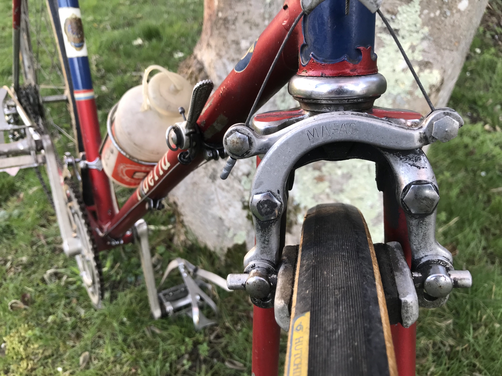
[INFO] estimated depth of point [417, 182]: 217 mm
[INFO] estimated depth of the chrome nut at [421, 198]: 217 mm
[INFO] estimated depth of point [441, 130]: 216 mm
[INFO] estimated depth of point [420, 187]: 216 mm
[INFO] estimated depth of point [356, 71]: 239 mm
